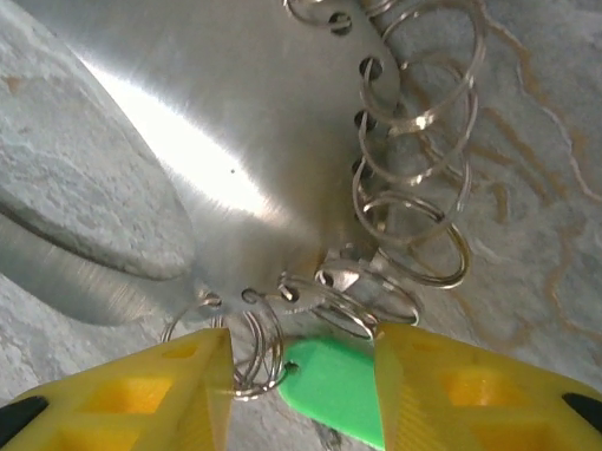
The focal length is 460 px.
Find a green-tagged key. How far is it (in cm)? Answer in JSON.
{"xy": [333, 391], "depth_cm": 10.8}
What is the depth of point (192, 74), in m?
0.09
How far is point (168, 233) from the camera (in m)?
0.11
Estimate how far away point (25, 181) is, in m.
0.12
